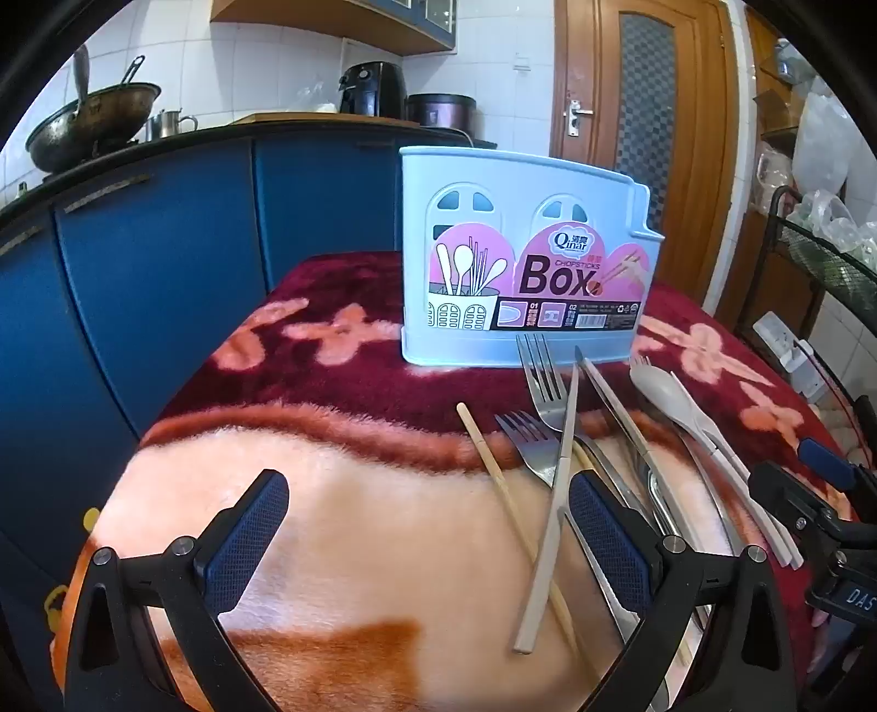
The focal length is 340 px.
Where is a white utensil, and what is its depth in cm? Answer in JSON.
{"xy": [439, 248], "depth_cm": 18.6}
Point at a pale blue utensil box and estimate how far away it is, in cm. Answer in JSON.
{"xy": [513, 243], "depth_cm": 18.3}
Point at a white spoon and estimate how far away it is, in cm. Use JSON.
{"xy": [497, 268], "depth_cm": 19.2}
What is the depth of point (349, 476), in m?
0.14
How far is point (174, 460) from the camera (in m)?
0.14
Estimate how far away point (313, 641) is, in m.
0.08
